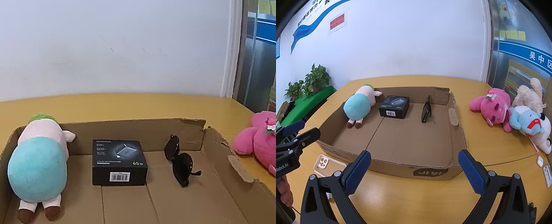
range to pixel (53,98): 87.7 centimetres
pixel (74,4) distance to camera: 79.7 centimetres
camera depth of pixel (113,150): 43.6 centimetres
